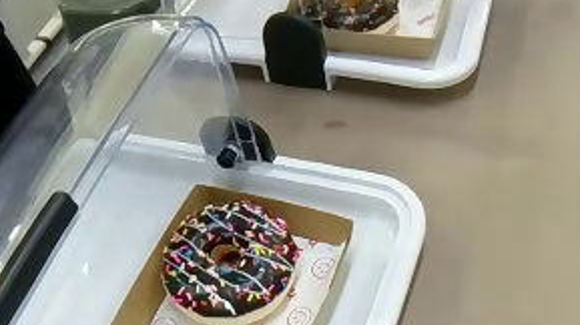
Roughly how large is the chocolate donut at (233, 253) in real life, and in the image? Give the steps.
Real size: about 9.2 cm
Edge pixels: (184, 310), (277, 216)
Size in the image = sqrt((277 - 184)^2 + (310 - 216)^2) = 132 px
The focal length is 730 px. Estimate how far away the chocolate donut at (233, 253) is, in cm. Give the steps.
Distance from the camera = focal length * real size / size in the image = 730 * 9.2 / 132 = 50.9 cm
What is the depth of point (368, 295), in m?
0.488
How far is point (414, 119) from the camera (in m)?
0.586
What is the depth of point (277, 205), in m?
0.524
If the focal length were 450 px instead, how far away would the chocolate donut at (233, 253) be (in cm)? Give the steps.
Distance from the camera = focal length * real size / size in the image = 450 * 9.2 / 132 = 31.4 cm
